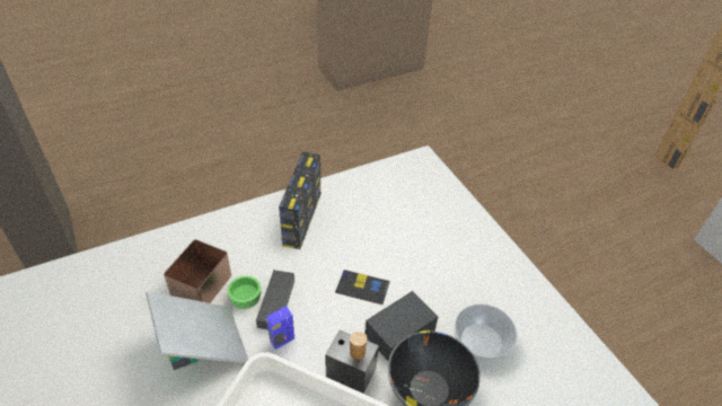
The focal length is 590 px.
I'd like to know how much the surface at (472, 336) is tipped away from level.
Approximately 0°
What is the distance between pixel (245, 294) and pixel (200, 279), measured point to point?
Approximately 4 inches
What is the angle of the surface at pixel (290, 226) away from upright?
Approximately 0°
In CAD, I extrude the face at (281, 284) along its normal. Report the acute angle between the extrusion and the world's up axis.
Approximately 0°
